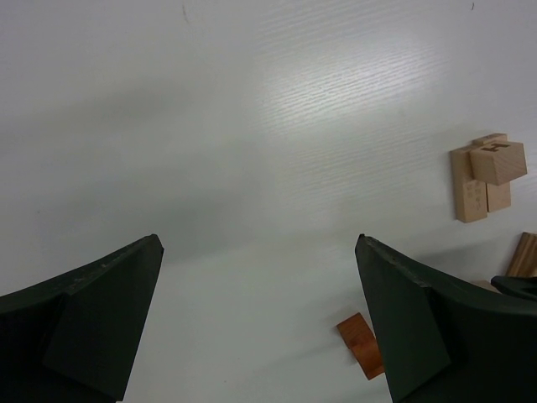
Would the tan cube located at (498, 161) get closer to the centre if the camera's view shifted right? yes
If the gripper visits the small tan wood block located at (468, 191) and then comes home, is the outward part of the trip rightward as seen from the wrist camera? yes
